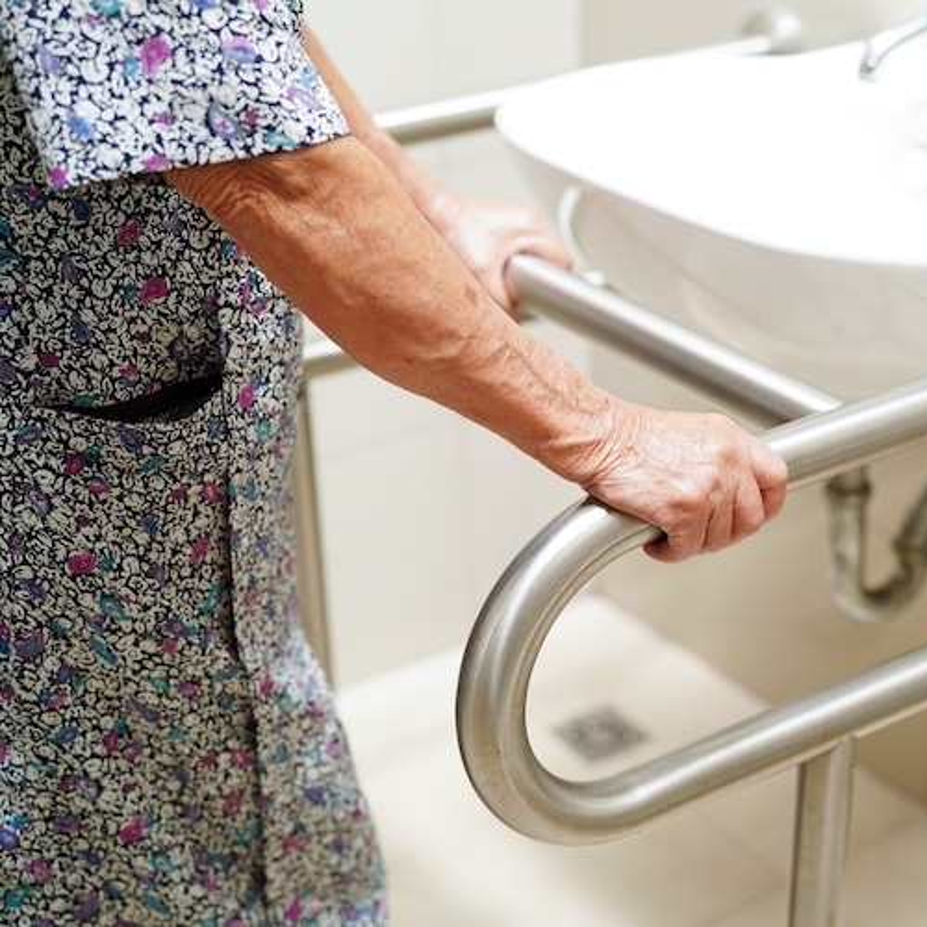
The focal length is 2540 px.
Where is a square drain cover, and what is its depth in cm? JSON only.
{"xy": [601, 735], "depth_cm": 252.7}
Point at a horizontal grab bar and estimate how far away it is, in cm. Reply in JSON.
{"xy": [486, 102], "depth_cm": 206.1}
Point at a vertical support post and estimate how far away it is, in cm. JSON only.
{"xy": [310, 540], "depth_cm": 204.4}
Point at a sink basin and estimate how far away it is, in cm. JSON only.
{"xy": [842, 206], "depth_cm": 203.8}
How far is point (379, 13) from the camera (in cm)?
239.3
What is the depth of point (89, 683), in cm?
162.1
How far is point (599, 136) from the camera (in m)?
2.024
